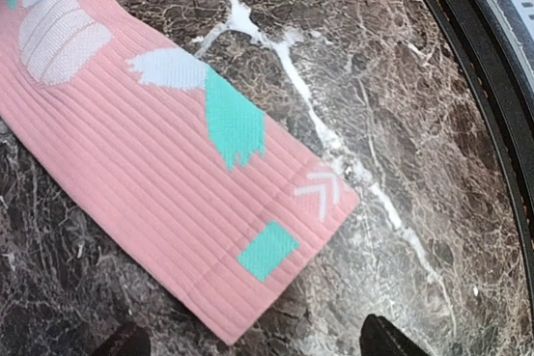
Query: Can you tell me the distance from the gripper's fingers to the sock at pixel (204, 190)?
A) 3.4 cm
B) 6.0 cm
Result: B
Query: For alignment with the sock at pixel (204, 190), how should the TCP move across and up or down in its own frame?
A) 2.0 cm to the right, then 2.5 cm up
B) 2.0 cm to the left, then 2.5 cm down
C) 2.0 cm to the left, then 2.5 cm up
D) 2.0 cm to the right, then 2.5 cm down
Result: C
